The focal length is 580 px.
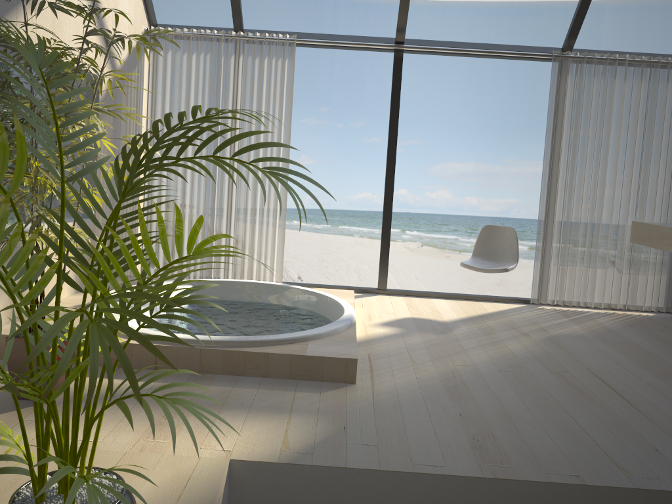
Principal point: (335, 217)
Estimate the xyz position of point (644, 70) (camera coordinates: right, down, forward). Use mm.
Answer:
(2500, -1187, 4703)

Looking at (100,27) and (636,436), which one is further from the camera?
(100,27)

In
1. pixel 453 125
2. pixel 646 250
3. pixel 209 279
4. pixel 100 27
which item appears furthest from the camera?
pixel 453 125

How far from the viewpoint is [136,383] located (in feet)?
3.29

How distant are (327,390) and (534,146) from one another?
42.9 ft

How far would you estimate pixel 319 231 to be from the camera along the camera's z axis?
15.2 meters

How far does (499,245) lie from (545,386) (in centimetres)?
181

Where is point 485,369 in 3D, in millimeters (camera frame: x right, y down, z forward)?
(810, 825, 3138)

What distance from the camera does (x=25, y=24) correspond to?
7.83 feet

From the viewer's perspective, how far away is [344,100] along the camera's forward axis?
15.0m

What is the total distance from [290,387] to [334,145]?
41.4ft

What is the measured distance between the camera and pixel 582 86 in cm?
469

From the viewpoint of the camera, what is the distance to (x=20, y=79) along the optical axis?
121 inches

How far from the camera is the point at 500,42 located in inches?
573

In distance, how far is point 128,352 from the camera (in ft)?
9.22

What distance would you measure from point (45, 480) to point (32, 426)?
100cm

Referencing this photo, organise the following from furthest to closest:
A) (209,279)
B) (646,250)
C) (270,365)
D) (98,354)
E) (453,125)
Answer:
(453,125)
(646,250)
(209,279)
(270,365)
(98,354)

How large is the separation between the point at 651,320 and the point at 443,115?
10.8 meters

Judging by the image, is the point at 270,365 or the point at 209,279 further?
the point at 209,279

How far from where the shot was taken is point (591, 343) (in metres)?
3.81

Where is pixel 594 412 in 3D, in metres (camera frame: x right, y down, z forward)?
(1.17, 0.89, 2.63)

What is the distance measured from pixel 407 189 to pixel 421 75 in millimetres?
2946

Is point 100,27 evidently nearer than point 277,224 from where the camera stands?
Yes
